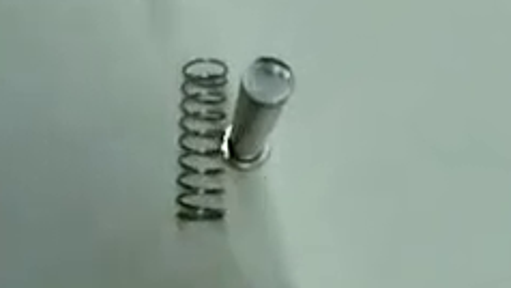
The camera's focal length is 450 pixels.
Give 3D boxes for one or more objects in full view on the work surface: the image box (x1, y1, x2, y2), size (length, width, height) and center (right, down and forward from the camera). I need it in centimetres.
1. silver metal pin: [225, 56, 294, 170]; [1.3, 1.1, 5.9]; [0.0, -0.4, 12.4] cm

